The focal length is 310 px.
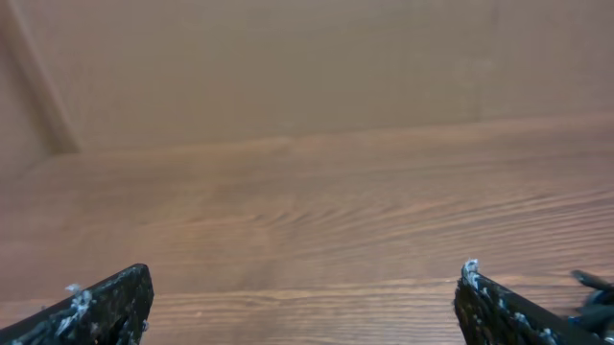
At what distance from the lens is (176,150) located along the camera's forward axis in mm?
611

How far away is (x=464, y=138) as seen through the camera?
1.783ft

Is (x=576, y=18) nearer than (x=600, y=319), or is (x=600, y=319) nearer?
(x=600, y=319)

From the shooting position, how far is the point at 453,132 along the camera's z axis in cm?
56.7

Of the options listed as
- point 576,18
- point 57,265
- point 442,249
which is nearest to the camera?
point 442,249

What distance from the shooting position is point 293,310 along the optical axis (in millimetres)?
281

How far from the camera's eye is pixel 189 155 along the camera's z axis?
1.927ft

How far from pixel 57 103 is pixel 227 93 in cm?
34.3

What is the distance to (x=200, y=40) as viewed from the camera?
0.549m

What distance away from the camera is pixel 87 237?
1.317 feet

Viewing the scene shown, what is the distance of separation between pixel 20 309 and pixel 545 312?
43.2cm

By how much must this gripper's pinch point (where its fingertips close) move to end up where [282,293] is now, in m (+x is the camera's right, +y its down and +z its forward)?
(-0.023, 0.082, 0.203)

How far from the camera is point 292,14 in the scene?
0.527 m

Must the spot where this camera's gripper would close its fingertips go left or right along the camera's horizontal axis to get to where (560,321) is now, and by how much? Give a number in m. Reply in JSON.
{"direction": "right", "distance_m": 0.053}

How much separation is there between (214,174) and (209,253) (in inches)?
7.37

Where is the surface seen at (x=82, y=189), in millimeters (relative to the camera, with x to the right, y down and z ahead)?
(-375, 27, 516)

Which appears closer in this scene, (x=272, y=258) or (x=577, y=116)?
(x=272, y=258)

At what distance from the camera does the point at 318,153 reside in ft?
1.787

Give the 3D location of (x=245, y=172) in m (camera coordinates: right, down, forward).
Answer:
(-0.103, 0.000, 0.511)

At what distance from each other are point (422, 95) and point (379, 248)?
1.211 feet

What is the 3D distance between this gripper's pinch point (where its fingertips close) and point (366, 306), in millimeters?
208

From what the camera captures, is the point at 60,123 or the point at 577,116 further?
the point at 60,123

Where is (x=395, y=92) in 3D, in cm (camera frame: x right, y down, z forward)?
(16.6, -15.2, 58.8)

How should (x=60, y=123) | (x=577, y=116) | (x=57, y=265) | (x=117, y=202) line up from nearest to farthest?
(x=57, y=265), (x=117, y=202), (x=577, y=116), (x=60, y=123)

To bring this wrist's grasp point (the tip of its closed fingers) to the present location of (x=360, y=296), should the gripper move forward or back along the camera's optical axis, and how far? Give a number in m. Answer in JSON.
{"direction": "forward", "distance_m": 0.191}

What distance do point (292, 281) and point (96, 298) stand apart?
9.98 inches

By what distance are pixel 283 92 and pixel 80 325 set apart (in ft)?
1.824
